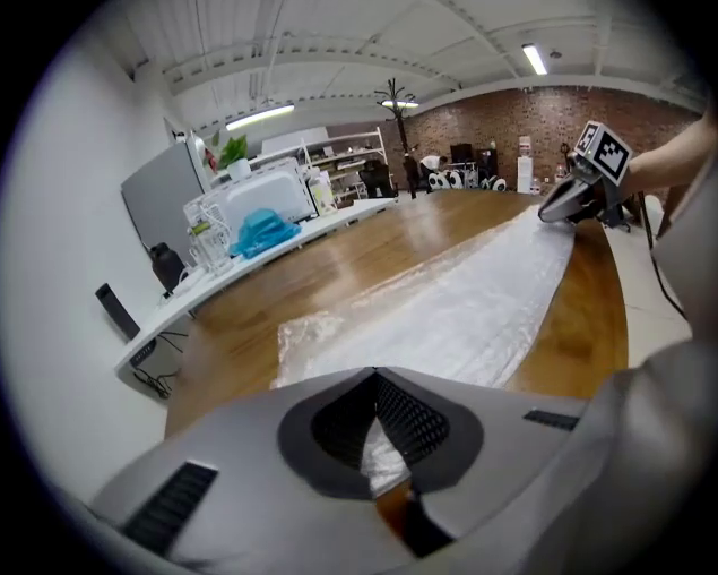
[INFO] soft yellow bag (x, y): no soft yellow bag in view
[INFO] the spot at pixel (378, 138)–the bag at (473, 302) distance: 485.2 cm
